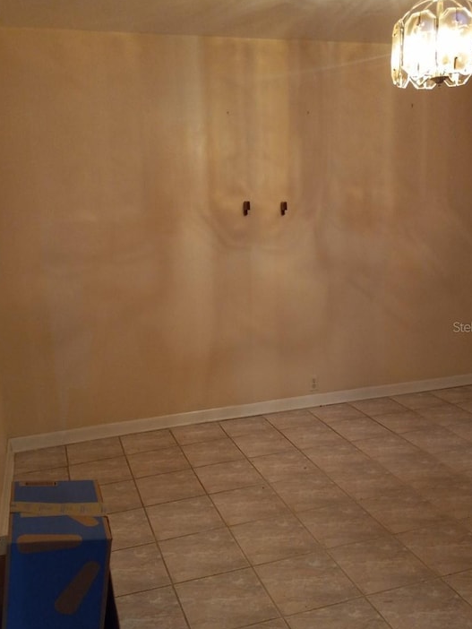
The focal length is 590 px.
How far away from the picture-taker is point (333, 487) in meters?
3.14

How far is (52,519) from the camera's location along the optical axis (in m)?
1.63

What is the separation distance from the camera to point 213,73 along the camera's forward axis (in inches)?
149

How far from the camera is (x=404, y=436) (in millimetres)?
3809

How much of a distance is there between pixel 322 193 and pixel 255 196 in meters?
0.50

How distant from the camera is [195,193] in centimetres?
387

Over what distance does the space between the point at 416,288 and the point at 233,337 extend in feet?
4.93

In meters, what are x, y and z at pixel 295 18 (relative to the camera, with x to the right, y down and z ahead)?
(0.33, -1.67, 3.38)

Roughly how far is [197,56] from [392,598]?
10.5ft

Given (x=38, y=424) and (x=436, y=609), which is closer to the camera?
(x=436, y=609)

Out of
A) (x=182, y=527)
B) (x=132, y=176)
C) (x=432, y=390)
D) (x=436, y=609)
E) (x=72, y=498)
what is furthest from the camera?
(x=432, y=390)

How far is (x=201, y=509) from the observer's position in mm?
2960

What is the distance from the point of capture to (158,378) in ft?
13.1

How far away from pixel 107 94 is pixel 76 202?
67 cm

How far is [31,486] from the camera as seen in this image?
190 centimetres

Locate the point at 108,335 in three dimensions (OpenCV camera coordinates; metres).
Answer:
(-0.83, 0.14, 3.83)

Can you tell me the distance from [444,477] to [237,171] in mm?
2271

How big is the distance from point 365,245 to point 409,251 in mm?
380

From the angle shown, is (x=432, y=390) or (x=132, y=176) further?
(x=432, y=390)

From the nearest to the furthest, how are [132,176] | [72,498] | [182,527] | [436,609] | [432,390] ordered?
[72,498] → [436,609] → [182,527] → [132,176] → [432,390]

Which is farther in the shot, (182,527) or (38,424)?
(38,424)

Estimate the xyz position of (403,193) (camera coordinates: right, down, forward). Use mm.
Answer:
(1226, -881, 4360)

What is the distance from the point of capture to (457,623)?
211cm
